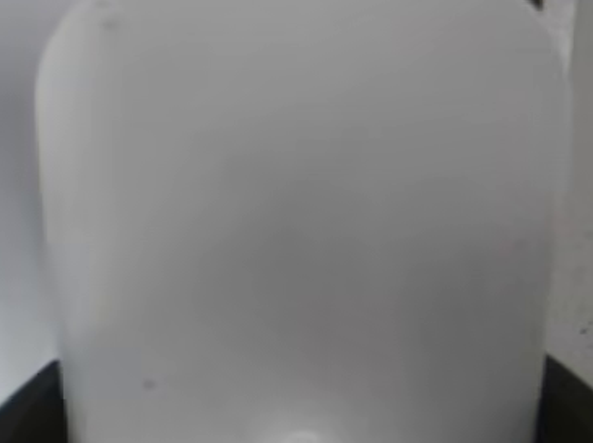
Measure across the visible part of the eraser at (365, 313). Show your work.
Physical size ≈ 5.8 cm
Edges: (60, 313), (543, 313)
Size in pixels = 543 - 60 = 483 px
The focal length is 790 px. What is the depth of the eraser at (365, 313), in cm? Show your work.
Depth = focal length * physical size / size in pixels = 790 * 5.8 / 483 = 9.5 cm
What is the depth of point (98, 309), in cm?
9.5
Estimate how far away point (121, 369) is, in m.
0.097
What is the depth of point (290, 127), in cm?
8.9
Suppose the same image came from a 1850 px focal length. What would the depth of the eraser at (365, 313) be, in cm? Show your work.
Depth = focal length * physical size / size in pixels = 1850 * 5.8 / 483 = 22.2 cm
